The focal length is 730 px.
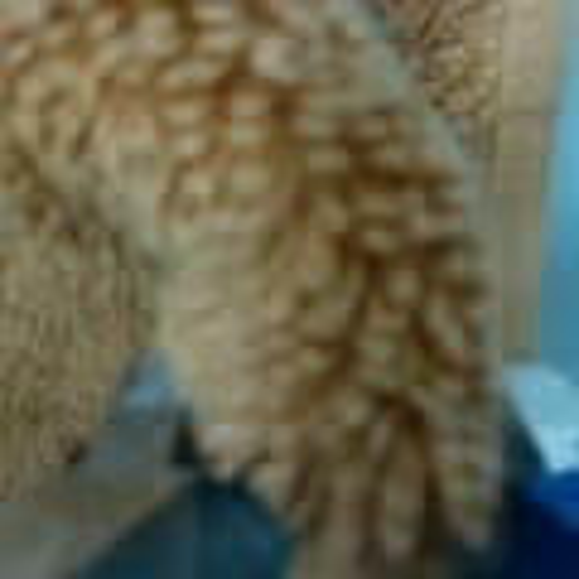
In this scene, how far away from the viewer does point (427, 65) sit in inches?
3.53

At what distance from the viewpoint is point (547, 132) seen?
9.3cm

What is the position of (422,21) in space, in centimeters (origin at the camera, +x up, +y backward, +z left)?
(3.5, -8.8, -1.3)

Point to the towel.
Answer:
[301,267]

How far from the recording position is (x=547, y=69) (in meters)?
0.089

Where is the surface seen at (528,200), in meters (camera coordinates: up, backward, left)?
(0.015, -0.097, -0.029)

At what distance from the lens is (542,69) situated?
8.9 cm

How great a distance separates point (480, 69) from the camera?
89 mm

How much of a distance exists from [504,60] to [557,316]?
0.046 metres

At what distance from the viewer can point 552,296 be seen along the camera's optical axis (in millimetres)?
118

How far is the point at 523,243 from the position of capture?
102 millimetres

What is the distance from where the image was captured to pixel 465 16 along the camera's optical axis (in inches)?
3.42

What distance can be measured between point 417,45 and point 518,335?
0.152 ft
